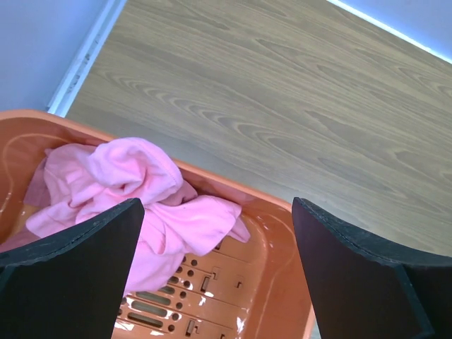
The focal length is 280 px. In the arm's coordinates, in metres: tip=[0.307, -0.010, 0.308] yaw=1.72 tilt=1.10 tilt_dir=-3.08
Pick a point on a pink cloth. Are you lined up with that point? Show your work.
Pink cloth: pixel (176, 224)
Where the gripper would land if lowered straight down: (196, 217)
Offset right in the image ≈ -0.022 m
Offset up in the image ≈ -0.007 m
Image right, in the arm's axes = (cos(yaw), sin(yaw)) = (cos(1.72), sin(1.72)) = (-0.149, 0.989)
Image up, in the arm's axes = (-sin(yaw), cos(yaw)) = (-0.989, -0.149)
Move = offset right × image right + offset up × image up = -0.022 × (-0.149, 0.989) + (-0.007) × (-0.989, -0.149) = (0.010, -0.021) m
New position = tip + move = (0.307, -0.010) + (0.010, -0.021) = (0.317, -0.031) m
Length of the move = √(0.010² + (-0.021)²) = 0.023 m
Lined up (within 0.02 m)? 0.023 ≥ 0.02, so no
